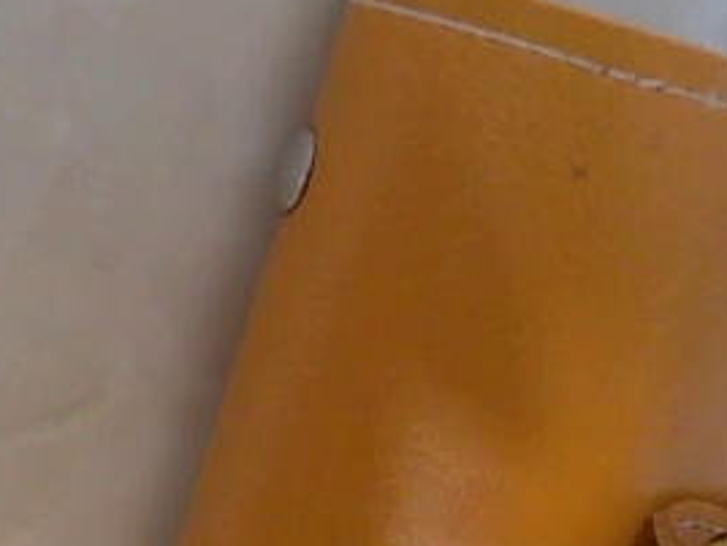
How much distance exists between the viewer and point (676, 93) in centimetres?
8.4

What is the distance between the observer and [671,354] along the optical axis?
9.4cm

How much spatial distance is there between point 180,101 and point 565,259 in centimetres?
3.2

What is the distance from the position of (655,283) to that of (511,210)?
1.6cm

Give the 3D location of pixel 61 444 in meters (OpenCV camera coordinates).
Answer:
(-0.024, 0.014, 0.083)

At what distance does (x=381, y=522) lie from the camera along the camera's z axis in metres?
0.086

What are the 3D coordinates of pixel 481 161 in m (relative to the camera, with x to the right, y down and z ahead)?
(0.008, -0.008, 0.079)

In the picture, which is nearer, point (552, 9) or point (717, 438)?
point (552, 9)

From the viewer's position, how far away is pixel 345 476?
0.274 feet

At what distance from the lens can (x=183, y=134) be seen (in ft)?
0.260

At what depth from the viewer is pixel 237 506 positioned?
0.082 meters

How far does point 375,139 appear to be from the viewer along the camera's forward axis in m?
0.077

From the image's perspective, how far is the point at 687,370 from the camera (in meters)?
0.096

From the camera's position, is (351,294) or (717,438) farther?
(717,438)

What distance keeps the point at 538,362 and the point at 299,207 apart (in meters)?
0.024
